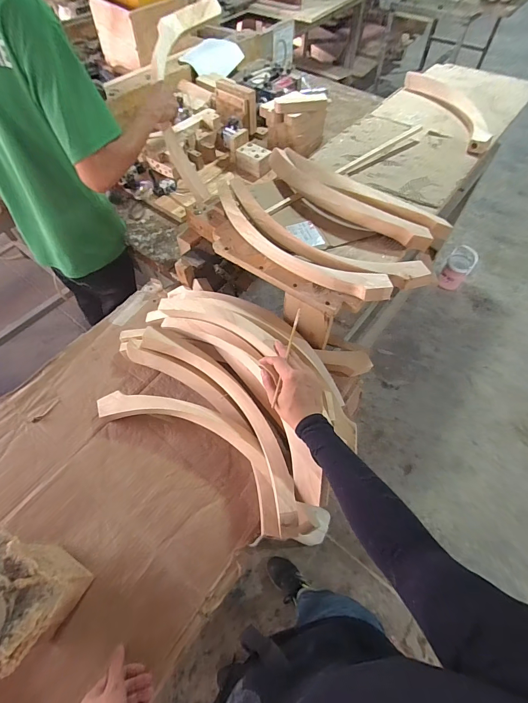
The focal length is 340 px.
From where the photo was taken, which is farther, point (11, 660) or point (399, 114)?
point (399, 114)

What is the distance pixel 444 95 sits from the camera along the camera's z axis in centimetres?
111.2

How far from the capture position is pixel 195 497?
0.658 m

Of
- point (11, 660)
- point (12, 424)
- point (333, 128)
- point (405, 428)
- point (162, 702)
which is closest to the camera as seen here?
point (11, 660)

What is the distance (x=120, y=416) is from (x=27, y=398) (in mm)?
221

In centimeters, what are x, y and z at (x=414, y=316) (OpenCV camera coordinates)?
(81.9, -19.0, 182.4)

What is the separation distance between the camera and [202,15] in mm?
927

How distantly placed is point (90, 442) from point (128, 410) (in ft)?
0.344

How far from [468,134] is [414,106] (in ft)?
0.748

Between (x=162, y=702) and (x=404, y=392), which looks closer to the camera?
(x=162, y=702)

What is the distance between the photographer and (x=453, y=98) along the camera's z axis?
1105mm

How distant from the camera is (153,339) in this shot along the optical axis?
28.63 inches

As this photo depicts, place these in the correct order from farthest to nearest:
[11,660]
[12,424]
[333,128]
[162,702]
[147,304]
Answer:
[333,128] → [162,702] → [147,304] → [12,424] → [11,660]

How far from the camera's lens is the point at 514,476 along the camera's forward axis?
138.5cm

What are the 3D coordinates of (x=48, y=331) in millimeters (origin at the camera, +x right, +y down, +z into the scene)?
(-1128, -107, 1756)

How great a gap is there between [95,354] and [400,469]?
4.155 ft

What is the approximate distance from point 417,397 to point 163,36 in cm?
164.2

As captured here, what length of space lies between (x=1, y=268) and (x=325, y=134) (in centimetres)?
186.2

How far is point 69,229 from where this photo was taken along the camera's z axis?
884mm

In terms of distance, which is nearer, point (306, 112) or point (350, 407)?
point (350, 407)

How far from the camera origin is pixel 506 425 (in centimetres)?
156.3

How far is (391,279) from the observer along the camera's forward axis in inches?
26.86

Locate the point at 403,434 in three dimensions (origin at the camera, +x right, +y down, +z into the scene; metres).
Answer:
(0.623, 0.373, 1.501)
